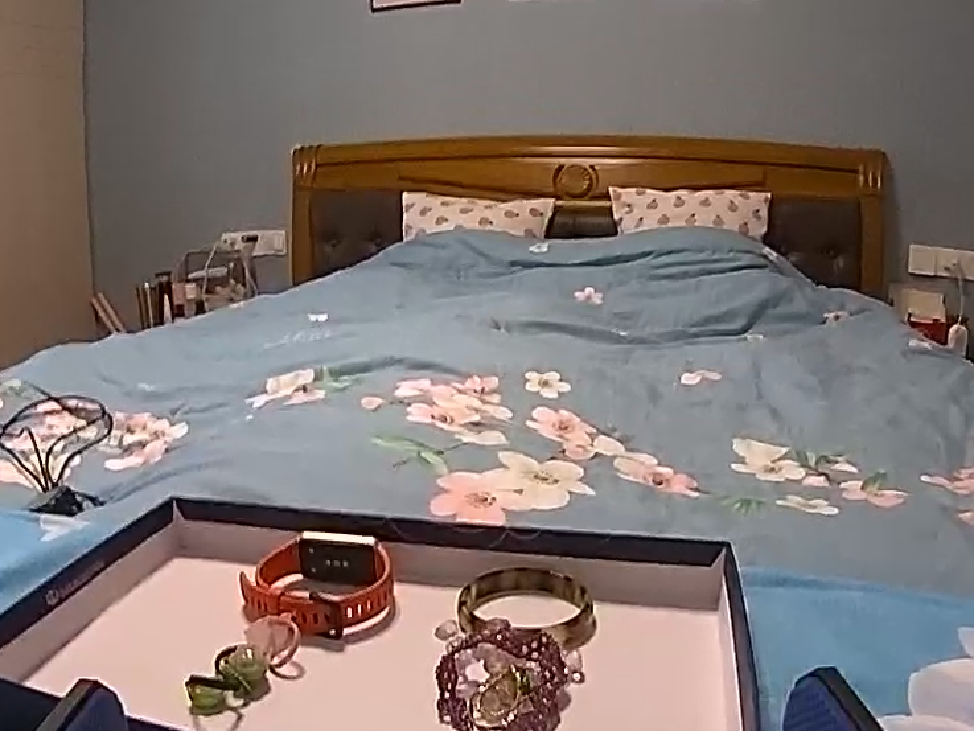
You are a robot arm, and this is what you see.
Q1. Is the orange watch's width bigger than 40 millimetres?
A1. yes

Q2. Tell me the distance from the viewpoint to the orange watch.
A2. roughly 350 millimetres

